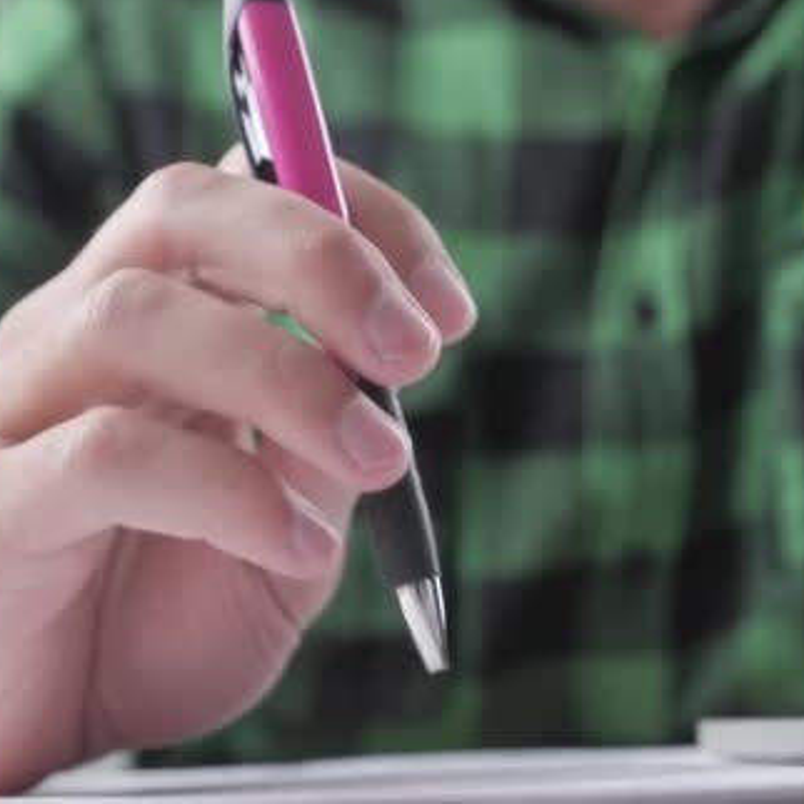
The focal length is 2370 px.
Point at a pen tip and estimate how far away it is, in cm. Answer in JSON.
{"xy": [425, 622], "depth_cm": 39.6}
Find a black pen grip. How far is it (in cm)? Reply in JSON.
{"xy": [400, 513], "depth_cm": 40.3}
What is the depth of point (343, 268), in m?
0.410
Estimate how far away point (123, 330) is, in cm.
43.6
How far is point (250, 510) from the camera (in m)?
0.425
